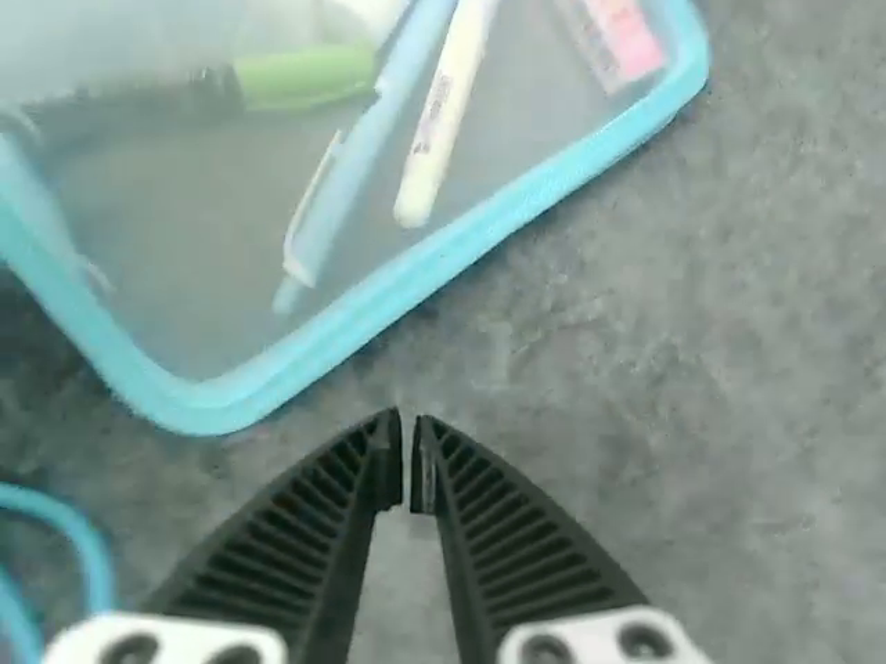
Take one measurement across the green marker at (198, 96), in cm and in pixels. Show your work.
Physical size ≈ 10.8 cm
Edges: (13, 130), (375, 64)
Size in pixels = √((375 - 13)² + (130 - 64)²) = 368 px
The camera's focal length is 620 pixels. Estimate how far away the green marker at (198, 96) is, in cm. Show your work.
Depth = focal length × physical size / size in pixels = 620 × 10.8 / 368 = 18.2 cm
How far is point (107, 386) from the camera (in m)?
0.177
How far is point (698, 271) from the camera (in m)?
0.221
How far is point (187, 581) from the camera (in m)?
0.083
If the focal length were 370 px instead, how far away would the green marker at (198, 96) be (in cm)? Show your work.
Depth = focal length × physical size / size in pixels = 370 × 10.8 / 368 = 10.9 cm
